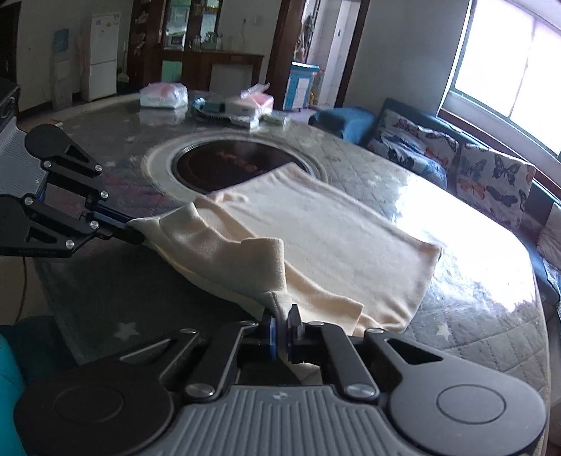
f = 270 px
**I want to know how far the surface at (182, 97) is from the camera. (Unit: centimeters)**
69.5 cm.

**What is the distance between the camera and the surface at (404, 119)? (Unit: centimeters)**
173.5 cm.

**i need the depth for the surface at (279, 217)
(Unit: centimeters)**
34.1 cm.

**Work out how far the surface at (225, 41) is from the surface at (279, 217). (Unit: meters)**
3.068 m.

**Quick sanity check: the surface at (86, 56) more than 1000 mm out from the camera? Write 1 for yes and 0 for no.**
1

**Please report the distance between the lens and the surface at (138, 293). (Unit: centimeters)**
21.8 cm.

